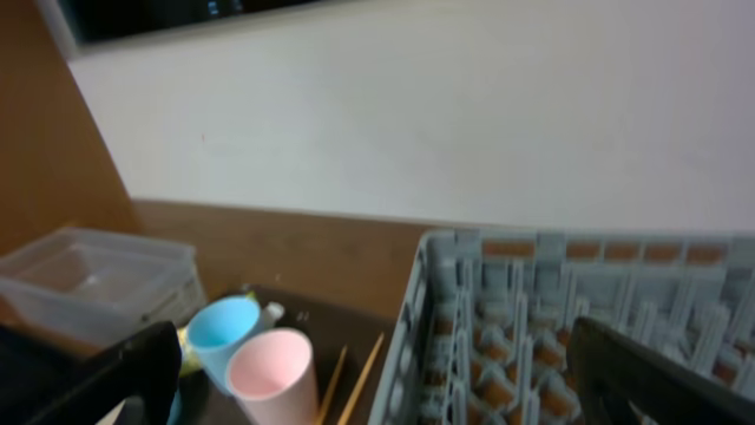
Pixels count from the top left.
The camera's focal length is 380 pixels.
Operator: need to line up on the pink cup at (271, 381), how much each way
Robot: 101 mm left, then 235 mm down
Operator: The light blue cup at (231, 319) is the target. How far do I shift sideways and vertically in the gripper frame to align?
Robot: 162 mm left, then 220 mm down
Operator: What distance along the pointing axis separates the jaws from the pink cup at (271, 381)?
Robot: 196 mm
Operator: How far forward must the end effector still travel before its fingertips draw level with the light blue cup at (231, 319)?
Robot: 269 mm
